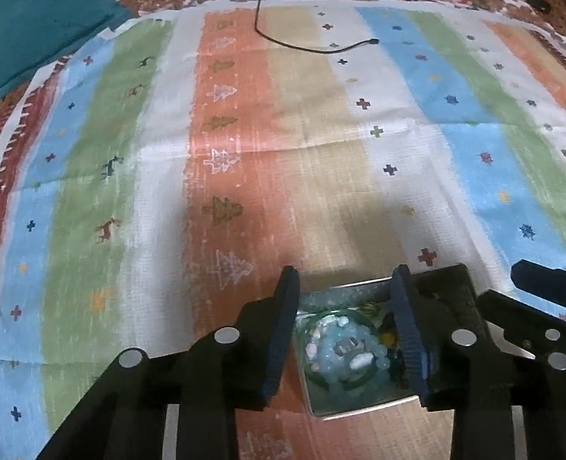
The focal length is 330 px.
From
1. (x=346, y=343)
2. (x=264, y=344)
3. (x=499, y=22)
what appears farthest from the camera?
(x=499, y=22)

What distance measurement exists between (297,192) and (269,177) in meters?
0.036

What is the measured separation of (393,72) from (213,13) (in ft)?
1.260

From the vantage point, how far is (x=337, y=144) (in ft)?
1.219

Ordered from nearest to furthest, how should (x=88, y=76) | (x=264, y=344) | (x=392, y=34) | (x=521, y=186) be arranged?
(x=264, y=344)
(x=521, y=186)
(x=88, y=76)
(x=392, y=34)

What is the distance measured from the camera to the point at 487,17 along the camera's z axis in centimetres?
58.3

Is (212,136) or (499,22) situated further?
(499,22)

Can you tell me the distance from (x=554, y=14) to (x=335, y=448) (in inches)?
48.61

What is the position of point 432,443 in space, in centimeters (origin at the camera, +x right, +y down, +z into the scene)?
(11.0, 18.0, 20.6)

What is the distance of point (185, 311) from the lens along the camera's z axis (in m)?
0.274

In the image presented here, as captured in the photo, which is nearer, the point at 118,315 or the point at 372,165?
the point at 118,315

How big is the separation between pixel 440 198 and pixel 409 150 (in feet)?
0.241

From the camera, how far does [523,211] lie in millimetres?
315

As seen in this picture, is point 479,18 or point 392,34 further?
point 479,18

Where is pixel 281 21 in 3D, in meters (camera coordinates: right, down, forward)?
(-0.019, -0.384, 0.520)

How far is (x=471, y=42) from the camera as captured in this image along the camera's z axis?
20.14 inches

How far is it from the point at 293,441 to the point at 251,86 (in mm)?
424

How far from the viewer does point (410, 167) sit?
0.351 metres

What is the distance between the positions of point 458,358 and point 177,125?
0.400m

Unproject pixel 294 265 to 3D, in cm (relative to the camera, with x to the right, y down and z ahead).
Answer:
(1.0, 3.2, 30.1)

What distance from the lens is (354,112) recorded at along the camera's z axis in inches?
15.56

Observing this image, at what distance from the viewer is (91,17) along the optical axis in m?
0.522

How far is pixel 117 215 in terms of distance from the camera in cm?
32.9
